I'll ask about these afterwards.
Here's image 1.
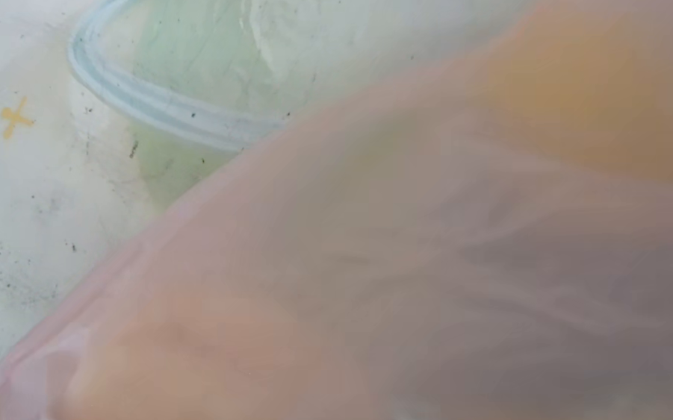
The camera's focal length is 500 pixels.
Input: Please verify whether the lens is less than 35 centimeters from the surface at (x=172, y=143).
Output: Yes.
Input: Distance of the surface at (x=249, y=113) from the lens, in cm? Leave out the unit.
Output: 22.4
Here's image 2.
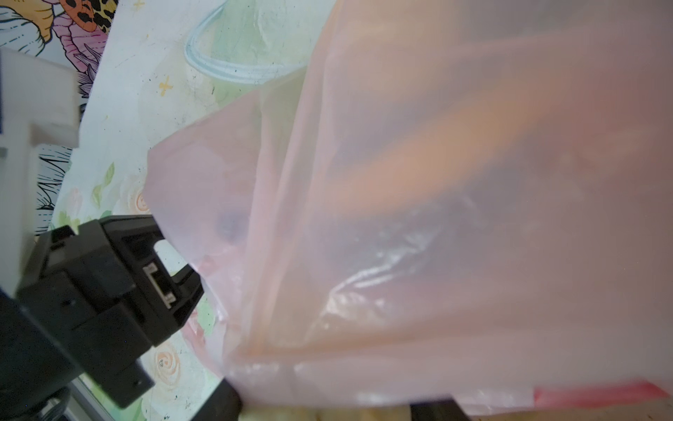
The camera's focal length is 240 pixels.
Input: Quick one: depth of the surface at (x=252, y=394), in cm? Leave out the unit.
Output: 7.7
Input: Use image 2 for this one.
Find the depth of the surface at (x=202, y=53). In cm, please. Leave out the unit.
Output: 27.5
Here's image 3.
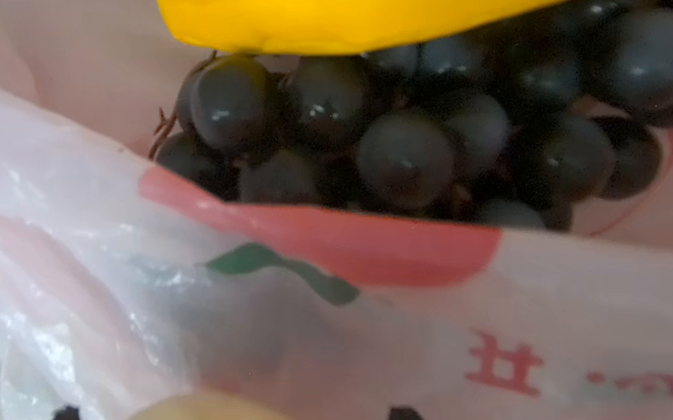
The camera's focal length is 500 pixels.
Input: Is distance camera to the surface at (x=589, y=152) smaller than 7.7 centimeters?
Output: No.
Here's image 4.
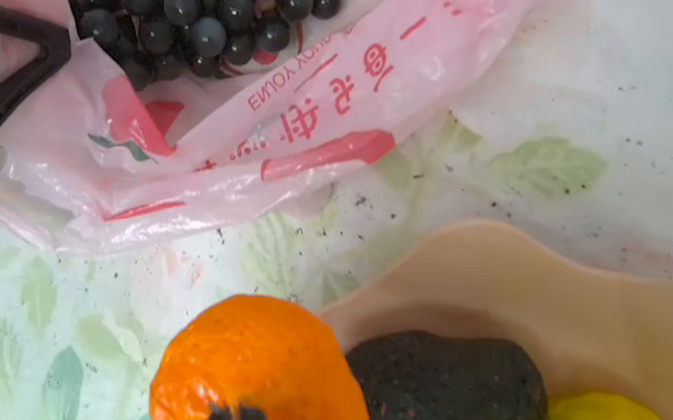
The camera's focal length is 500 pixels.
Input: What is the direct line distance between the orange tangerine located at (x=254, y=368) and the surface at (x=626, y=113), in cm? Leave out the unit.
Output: 24.3
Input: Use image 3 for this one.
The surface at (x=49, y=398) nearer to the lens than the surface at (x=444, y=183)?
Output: No.
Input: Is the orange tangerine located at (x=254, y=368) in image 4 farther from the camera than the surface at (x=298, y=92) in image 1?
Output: No.
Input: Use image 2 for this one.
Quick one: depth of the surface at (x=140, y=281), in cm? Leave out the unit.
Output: 12.0
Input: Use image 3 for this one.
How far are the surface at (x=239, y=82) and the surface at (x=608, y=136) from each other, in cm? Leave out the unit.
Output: 8.0
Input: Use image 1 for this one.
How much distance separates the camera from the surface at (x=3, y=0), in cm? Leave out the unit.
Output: 25.7
